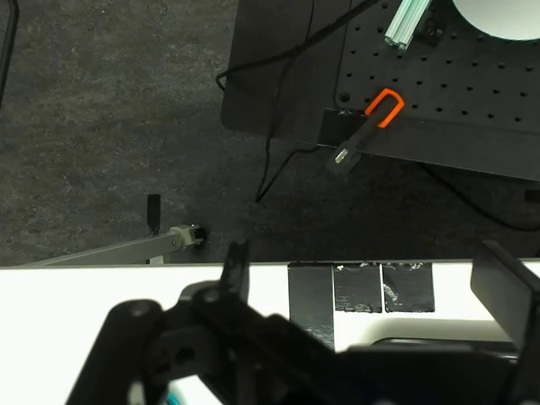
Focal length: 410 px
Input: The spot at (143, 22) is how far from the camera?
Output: Depth: 145.5 cm.
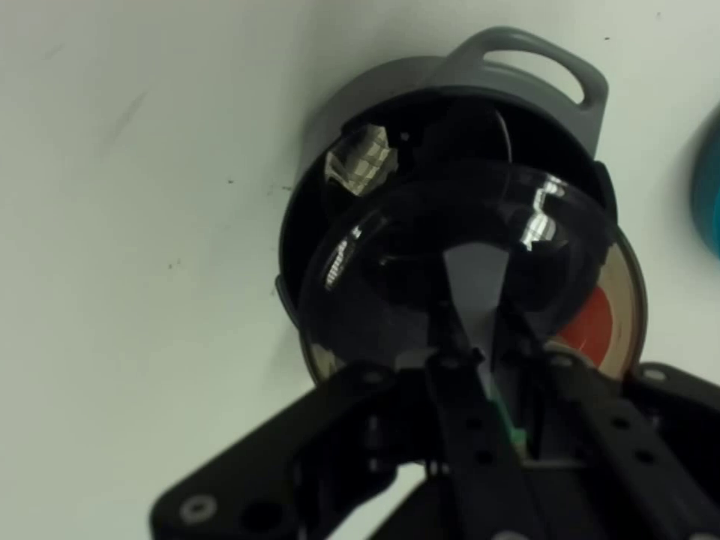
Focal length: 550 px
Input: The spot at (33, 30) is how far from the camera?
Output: Depth: 23.3 cm.
